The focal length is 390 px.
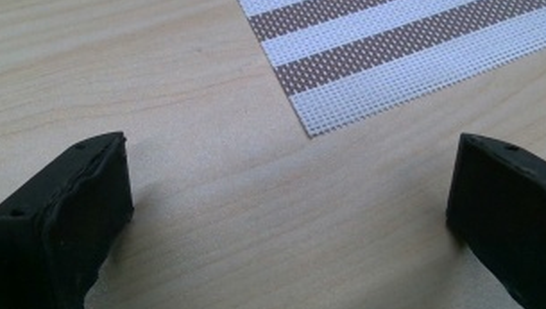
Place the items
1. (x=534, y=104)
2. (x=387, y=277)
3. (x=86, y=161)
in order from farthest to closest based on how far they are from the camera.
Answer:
(x=534, y=104)
(x=387, y=277)
(x=86, y=161)

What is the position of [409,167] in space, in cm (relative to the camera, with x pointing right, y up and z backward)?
(3.8, -0.3, -11.0)

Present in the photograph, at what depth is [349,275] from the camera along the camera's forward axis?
9.8cm

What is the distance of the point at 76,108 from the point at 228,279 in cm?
6.8

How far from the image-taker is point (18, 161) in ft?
0.350

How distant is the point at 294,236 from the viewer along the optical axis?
0.331ft

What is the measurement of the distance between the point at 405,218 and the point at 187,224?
0.188 feet

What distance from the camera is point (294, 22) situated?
130mm

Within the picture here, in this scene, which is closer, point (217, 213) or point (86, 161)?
point (86, 161)

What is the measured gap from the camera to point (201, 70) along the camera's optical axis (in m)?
0.121

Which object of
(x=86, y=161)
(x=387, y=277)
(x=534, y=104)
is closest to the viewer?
(x=86, y=161)

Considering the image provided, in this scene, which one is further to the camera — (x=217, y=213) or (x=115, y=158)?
(x=217, y=213)

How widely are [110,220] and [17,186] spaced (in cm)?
4.3

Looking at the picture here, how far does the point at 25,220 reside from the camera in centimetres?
5.8

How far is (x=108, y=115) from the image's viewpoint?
0.114 meters

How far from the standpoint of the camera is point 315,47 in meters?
0.126

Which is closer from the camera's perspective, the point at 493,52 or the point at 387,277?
the point at 387,277

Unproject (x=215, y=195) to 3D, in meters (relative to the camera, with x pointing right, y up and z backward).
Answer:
(-0.015, -0.011, -0.105)

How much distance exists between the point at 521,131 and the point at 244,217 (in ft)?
0.279

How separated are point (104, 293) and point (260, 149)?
0.054 m

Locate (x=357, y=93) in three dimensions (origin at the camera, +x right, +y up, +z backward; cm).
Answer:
(2.6, 1.9, -11.9)

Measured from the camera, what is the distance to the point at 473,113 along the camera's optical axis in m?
0.118
